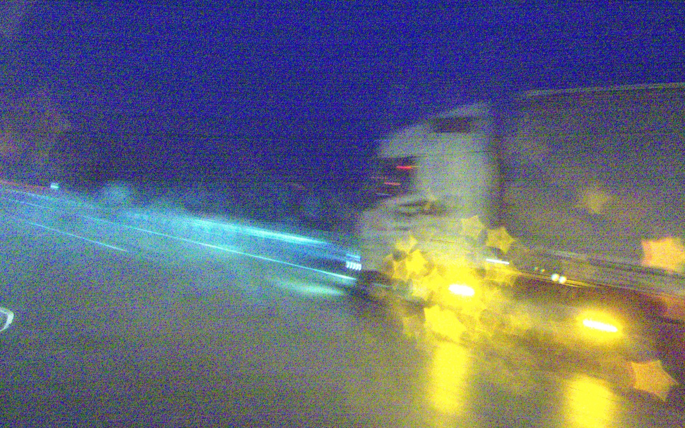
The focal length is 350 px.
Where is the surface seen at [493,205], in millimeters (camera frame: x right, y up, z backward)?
(2518, 293, -5942)

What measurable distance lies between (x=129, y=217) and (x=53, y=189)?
1106 cm

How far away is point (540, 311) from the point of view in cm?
550

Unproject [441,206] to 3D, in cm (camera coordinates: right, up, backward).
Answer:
(178, 30, -639)

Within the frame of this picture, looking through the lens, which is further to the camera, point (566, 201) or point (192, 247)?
point (192, 247)

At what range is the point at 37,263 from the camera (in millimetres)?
6749

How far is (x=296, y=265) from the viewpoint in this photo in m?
11.5

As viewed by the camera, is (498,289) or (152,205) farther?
(152,205)

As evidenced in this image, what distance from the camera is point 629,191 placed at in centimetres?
499

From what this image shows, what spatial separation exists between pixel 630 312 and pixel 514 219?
196 cm

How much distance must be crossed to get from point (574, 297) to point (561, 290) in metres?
0.20

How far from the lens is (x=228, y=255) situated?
11568mm

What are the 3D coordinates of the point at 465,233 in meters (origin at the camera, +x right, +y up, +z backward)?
(2.11, -0.17, -6.14)

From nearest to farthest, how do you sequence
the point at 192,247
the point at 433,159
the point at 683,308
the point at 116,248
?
1. the point at 683,308
2. the point at 433,159
3. the point at 116,248
4. the point at 192,247

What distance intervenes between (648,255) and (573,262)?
0.88 meters

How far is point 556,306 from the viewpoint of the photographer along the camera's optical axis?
17.6 ft

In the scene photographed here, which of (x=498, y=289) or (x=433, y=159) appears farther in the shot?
(x=433, y=159)

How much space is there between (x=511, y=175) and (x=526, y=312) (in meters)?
2.15

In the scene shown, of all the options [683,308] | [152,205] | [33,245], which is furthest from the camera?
[152,205]

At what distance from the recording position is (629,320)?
4.96 metres

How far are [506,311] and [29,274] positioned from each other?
25.8ft

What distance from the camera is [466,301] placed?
601cm

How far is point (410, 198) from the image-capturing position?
6.62 m
